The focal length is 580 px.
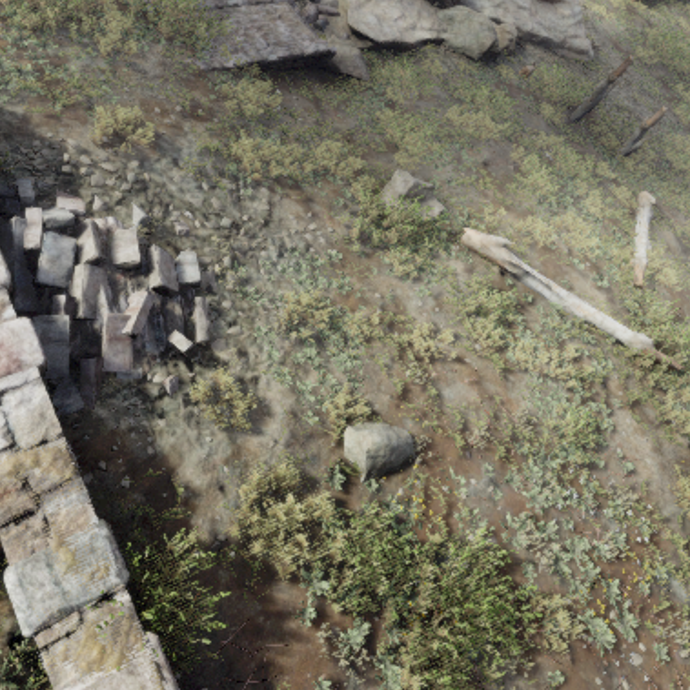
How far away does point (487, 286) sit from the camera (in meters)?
10.7

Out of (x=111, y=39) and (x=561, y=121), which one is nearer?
(x=111, y=39)

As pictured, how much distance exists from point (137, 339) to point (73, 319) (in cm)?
78

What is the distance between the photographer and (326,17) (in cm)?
1408

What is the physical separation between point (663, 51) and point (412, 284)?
19.3m

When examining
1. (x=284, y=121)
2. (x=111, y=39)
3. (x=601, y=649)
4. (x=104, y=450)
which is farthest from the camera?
(x=284, y=121)

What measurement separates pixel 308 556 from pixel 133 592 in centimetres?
196

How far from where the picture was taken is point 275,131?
37.3ft

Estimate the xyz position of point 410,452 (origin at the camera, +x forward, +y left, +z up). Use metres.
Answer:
(8.68, -0.99, -1.50)

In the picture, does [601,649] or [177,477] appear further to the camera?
[601,649]

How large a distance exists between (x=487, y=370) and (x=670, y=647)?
4.58 metres

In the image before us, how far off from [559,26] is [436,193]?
10845 mm

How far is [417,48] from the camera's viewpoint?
14896 mm

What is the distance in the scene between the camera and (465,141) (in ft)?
42.5

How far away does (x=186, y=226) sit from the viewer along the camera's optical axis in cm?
909

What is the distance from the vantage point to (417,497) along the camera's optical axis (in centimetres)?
849

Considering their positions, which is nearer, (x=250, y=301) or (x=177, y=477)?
(x=177, y=477)

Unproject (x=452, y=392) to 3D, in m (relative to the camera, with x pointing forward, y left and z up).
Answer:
(9.57, -1.79, -0.72)

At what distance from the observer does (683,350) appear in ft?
36.1

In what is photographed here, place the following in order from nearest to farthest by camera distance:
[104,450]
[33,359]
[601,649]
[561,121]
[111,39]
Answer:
[33,359], [104,450], [601,649], [111,39], [561,121]

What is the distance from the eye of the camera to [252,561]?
7320 mm

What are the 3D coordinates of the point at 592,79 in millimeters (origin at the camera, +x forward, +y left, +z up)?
(18071, -8392, 9005)

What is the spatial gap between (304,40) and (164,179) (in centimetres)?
564
